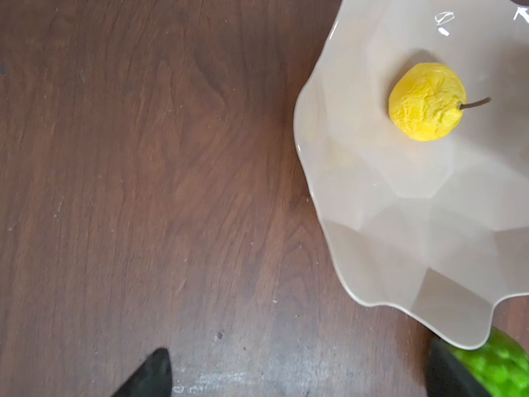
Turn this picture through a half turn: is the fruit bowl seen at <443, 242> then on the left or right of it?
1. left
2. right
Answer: 1
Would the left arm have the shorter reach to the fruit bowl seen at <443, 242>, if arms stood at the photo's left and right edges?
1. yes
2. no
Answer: 2
